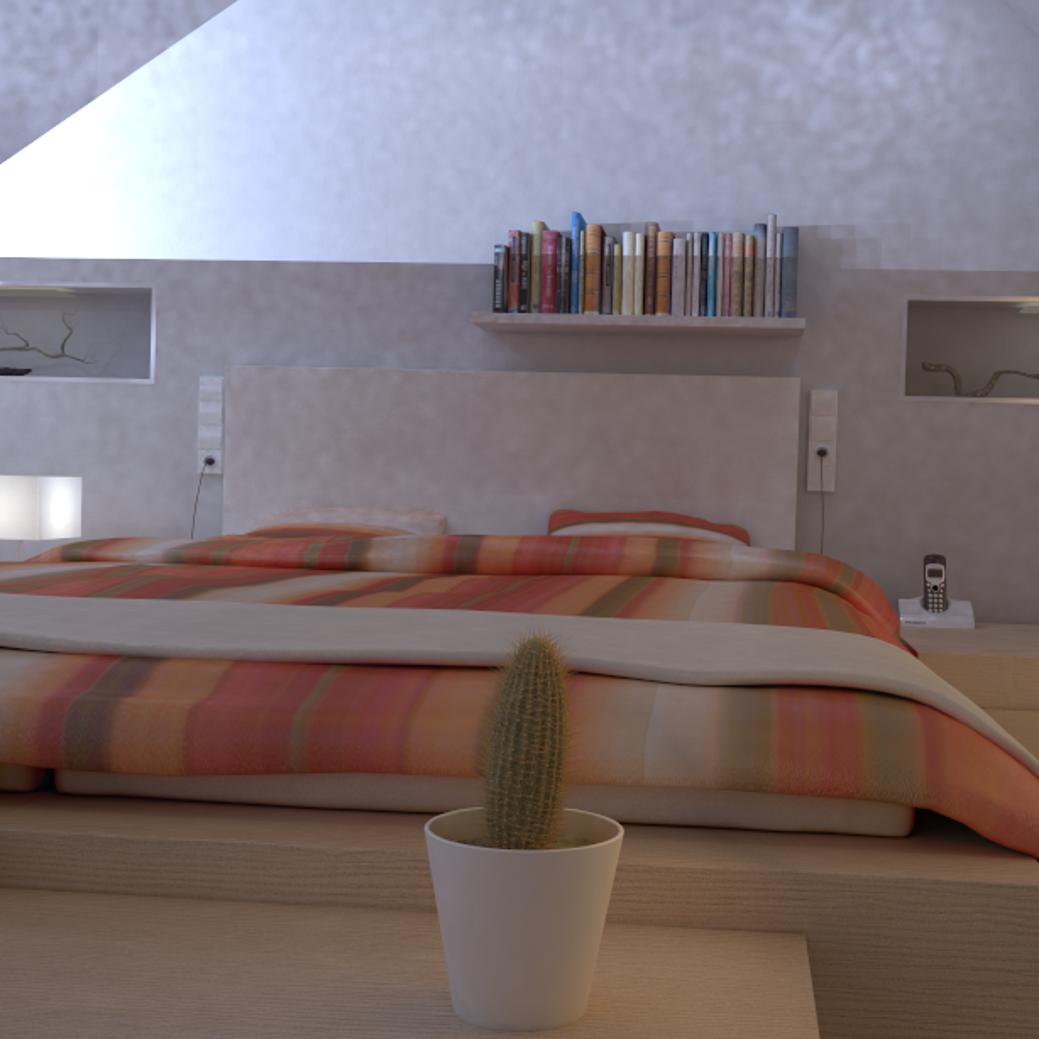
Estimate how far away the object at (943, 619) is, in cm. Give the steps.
Edges: (898, 611), (973, 615)
Actual size ≈ 20.1 cm
Size in the image = sqrt((973 - 898)^2 + (615 - 611)^2) = 75 px
Focal length ≈ 1500 px
Distance from the camera = focal length * actual size / size in the image = 1500 * 20.1 / 75 = 402.0 cm
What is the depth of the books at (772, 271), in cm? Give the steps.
Edges: (774, 224), (771, 317)
Actual size ≈ 25.8 cm
Size in the image = sqrt((774 - 771)^2 + (317 - 224)^2) = 93 px
Distance from the camera = focal length * actual size / size in the image = 1500 * 25.8 / 93 = 416.1 cm
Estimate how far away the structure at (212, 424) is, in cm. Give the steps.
Edges: (212, 375), (210, 473)
Actual size ≈ 29.1 cm
Size in the image = sqrt((212 - 210)^2 + (473 - 375)^2) = 98 px
Distance from the camera = focal length * actual size / size in the image = 1500 * 29.1 / 98 = 445.4 cm
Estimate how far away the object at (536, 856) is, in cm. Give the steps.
Edges: (515, 647), (574, 1022)
Actual size ≈ 27.4 cm
Size in the image = sqrt((574 - 515)^2 + (1022 - 647)^2) = 380 px
Distance from the camera = focal length * actual size / size in the image = 1500 * 27.4 / 380 = 108.2 cm
